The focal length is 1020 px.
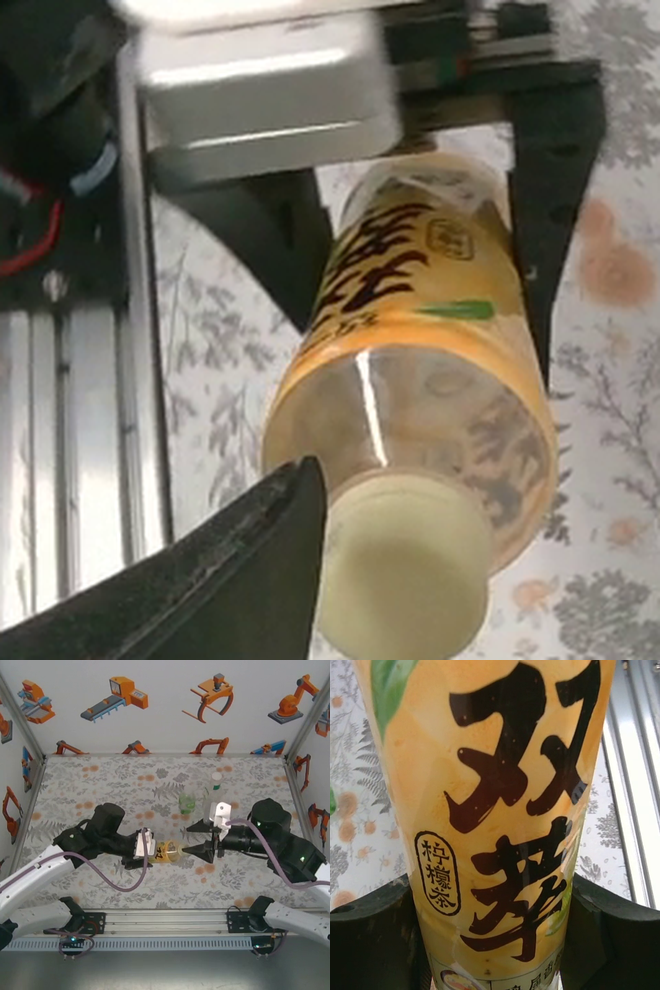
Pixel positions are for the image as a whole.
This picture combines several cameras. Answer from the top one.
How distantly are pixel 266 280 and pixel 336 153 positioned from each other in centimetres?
9.9

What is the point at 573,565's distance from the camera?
487mm

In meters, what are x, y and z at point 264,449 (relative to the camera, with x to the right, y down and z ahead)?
(-0.012, 0.024, 0.206)

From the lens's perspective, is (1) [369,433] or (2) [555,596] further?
(2) [555,596]

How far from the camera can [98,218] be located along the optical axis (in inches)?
22.87

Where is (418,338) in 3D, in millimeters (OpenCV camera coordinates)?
(17, 2, 195)

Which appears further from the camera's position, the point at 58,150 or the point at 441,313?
the point at 58,150

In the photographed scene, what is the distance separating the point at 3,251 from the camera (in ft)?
1.873

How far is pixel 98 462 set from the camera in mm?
523

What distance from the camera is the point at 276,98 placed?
0.176 metres

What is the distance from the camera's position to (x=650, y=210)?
23.22 inches

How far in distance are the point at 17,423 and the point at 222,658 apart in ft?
1.500

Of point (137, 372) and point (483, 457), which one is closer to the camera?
point (483, 457)

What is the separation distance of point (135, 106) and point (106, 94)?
17 millimetres

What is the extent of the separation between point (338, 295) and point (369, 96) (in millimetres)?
63

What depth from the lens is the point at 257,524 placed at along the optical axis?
11.9cm

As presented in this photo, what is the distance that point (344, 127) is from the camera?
7.13 inches

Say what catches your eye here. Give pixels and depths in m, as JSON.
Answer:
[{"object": "pale yellow cap", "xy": [402, 576], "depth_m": 0.166}, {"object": "yellow bottle", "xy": [416, 352], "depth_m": 0.194}]
